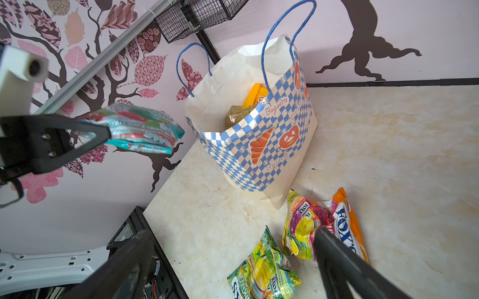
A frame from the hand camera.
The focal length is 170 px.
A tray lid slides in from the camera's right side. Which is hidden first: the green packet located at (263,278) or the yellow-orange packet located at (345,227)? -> The yellow-orange packet.
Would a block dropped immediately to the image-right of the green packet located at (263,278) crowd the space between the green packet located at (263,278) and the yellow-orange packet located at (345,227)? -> Yes.
